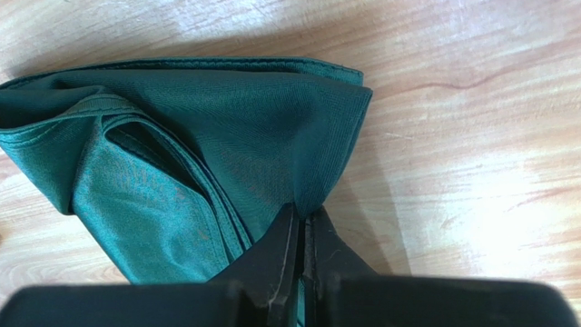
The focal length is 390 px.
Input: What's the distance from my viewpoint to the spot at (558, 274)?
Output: Maybe 195 millimeters.
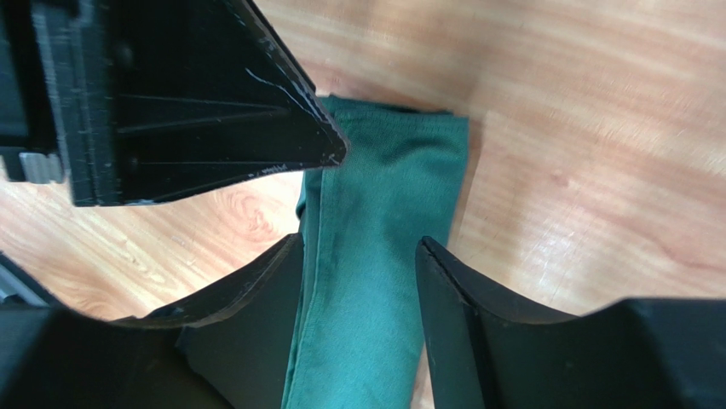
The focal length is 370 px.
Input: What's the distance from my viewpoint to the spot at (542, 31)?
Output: Maybe 178 millimeters.
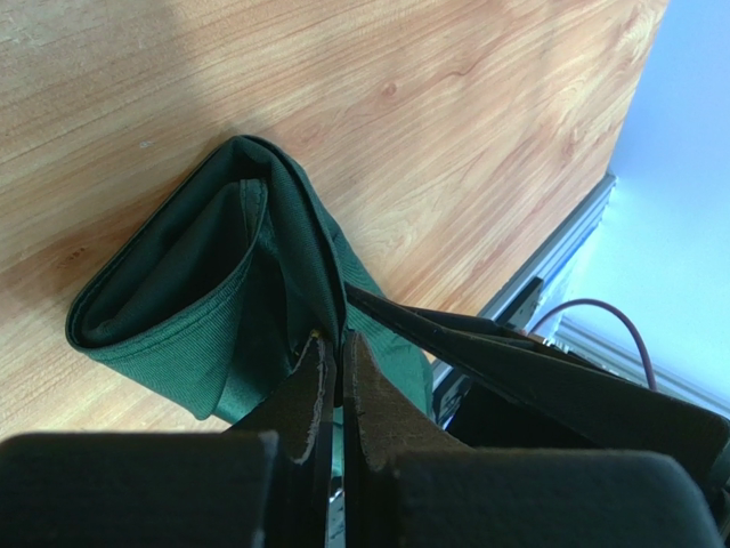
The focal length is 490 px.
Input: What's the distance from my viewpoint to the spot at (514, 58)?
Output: Maybe 277 millimeters.
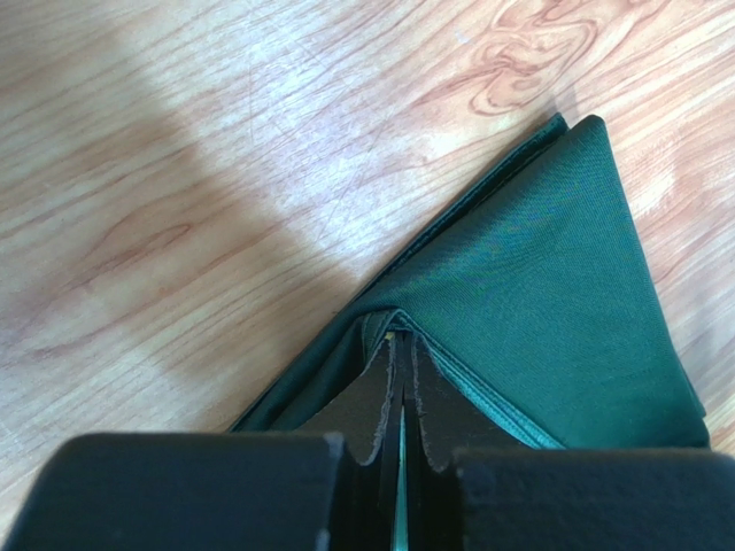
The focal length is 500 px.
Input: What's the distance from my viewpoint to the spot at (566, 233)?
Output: Maybe 167 millimeters.
